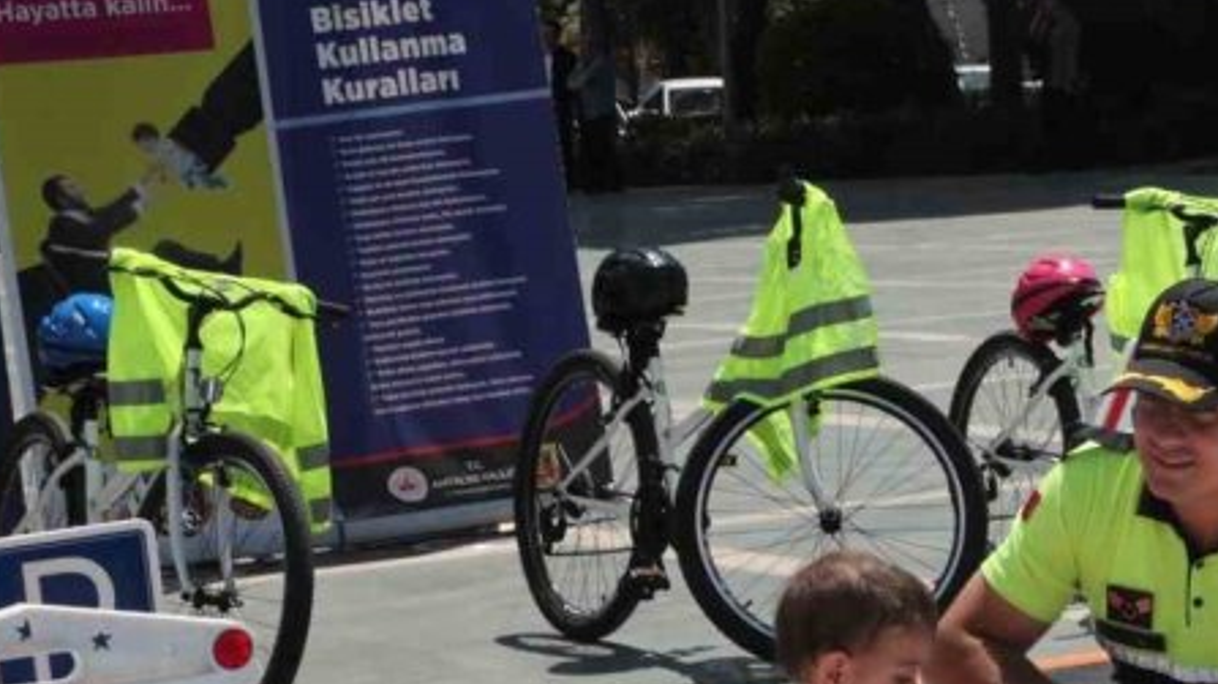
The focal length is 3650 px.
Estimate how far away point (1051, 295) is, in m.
11.95
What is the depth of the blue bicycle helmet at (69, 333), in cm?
1080.9
